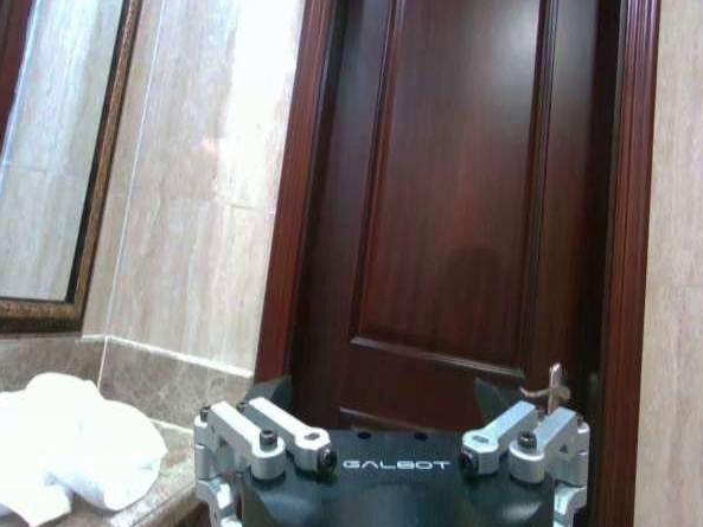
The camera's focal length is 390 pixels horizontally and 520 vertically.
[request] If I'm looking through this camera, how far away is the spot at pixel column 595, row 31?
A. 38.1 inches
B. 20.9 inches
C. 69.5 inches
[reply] A
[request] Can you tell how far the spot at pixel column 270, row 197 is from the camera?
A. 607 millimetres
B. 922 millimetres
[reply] B
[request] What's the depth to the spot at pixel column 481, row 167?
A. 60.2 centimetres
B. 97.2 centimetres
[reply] B
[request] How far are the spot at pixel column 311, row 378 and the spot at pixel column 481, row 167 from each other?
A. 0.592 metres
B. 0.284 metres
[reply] A
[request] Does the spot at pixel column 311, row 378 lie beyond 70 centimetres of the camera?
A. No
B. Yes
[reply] B
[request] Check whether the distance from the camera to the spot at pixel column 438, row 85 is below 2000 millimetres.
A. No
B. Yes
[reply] B
